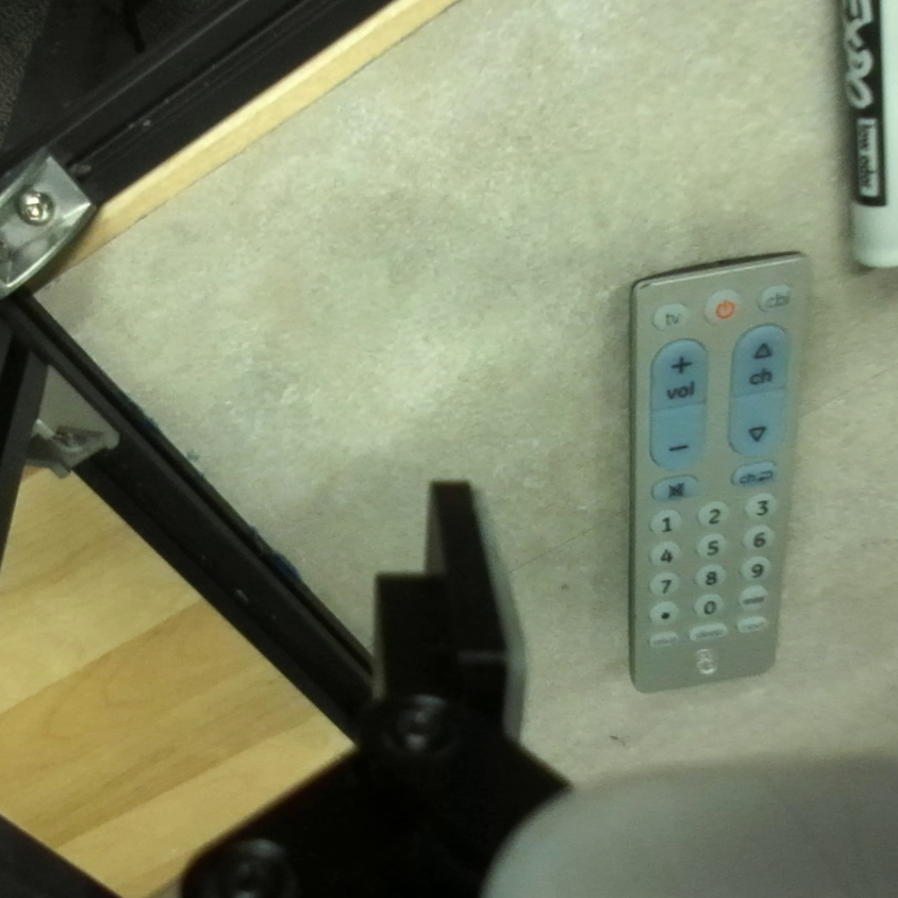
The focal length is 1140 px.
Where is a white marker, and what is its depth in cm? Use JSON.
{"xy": [894, 202], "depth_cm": 29.5}
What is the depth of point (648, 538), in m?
0.348
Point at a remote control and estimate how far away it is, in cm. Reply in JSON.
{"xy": [716, 311], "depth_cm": 30.8}
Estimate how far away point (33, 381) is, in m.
0.284
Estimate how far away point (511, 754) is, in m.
0.102
